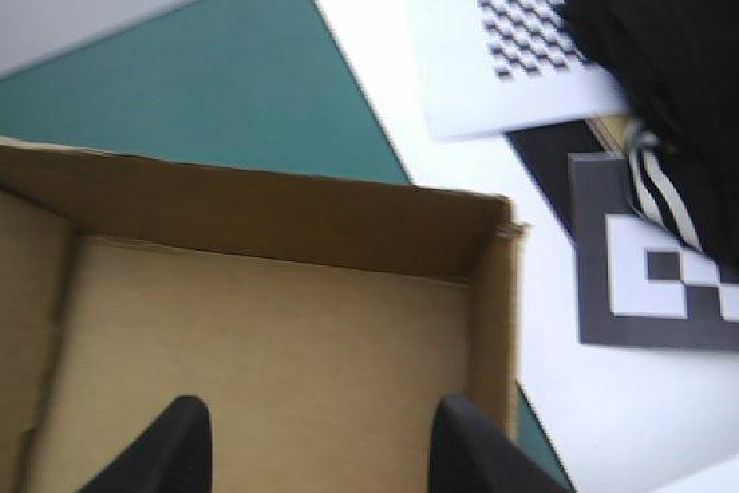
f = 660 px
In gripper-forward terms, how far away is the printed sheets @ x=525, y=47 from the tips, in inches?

13.8 in

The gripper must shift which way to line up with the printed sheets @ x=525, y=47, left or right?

right

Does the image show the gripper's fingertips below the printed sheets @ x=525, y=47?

yes

